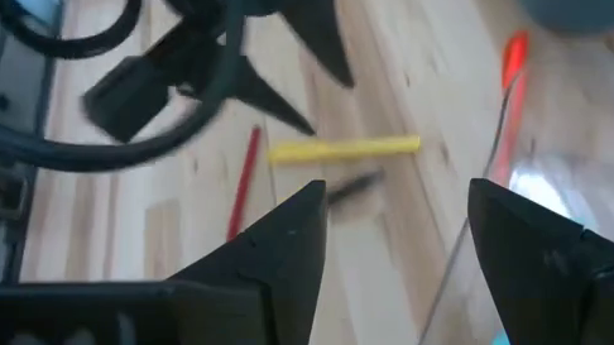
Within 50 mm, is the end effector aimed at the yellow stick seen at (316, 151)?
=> no
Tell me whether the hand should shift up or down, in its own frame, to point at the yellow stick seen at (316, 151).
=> down
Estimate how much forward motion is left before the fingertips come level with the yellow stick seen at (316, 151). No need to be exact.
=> approx. 23 cm
